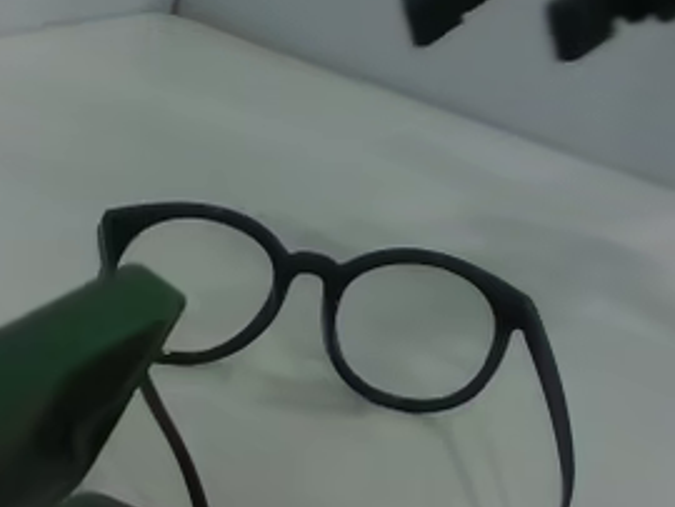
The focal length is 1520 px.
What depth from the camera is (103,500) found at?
14.88 inches

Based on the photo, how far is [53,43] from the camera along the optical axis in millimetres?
852

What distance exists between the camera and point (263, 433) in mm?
477

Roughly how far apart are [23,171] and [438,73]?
0.384 meters

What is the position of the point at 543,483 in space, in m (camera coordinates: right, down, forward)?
(0.067, 0.075, 0.499)

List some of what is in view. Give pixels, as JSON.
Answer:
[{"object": "glasses", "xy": [341, 315]}]

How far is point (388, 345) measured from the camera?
22.56 inches

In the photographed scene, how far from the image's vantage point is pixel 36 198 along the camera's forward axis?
2.018ft

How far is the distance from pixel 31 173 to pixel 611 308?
0.260m

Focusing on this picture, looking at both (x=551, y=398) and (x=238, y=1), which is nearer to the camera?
(x=551, y=398)

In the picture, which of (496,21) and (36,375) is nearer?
(36,375)

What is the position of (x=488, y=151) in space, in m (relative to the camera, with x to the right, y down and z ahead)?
(0.087, -0.059, 0.901)

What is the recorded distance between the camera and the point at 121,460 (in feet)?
1.420

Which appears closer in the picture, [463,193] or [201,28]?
[463,193]

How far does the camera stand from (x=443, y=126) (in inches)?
36.60

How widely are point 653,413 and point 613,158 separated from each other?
1.240ft

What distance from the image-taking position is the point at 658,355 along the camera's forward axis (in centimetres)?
64.7

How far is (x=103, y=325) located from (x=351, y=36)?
2.238 feet
